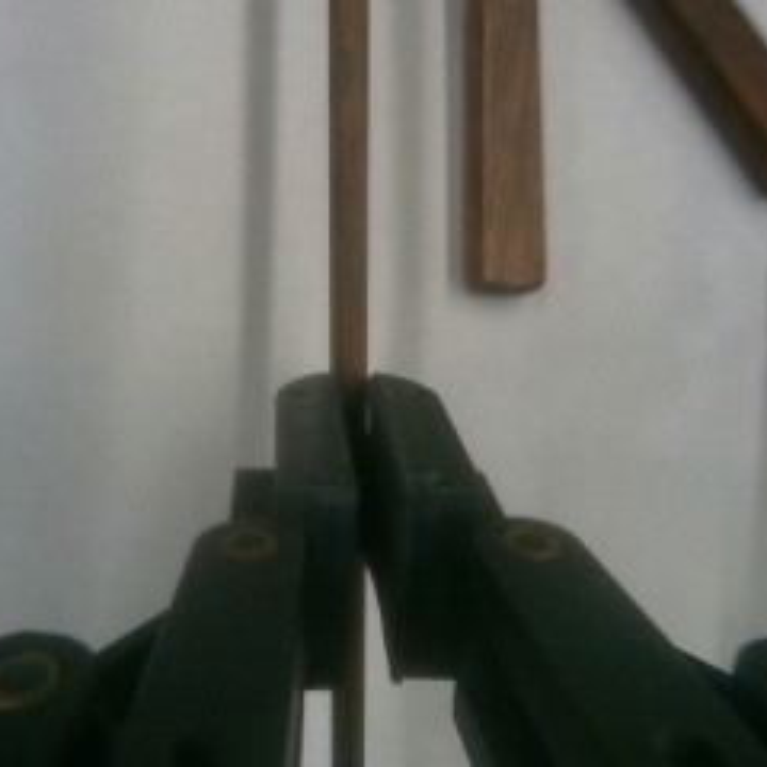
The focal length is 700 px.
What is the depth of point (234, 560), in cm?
6.4
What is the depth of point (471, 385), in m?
0.15
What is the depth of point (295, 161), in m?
0.15
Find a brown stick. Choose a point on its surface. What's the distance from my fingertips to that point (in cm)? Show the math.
Where the fingertips would meet: pixel (344, 424), depth ≈ 11.2 cm
Brown stick: pixel (503, 167), depth ≈ 14.0 cm
Forward = object depth − fingertip depth = 14.0 − 11.2 = 2.8 cm
Right of the fingertips ≈ 3.4 cm
Down from the fingertips ≈ -5.0 cm
Straight-line distance = √(forward² + right² + down²) = √(2.8² + 3.4² + (-5.0)²) = 6.7 cm
